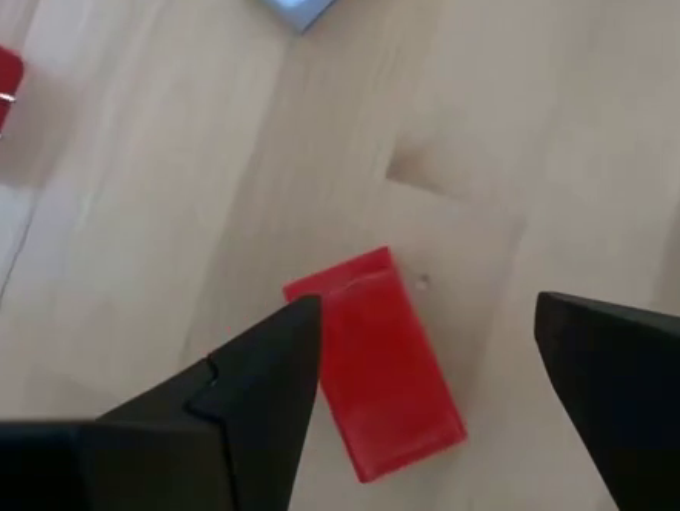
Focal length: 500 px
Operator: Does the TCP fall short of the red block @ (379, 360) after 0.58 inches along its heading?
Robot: yes
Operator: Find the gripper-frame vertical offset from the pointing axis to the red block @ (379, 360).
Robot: down 1.2 inches
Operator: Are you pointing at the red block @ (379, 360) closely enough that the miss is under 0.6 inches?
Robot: no
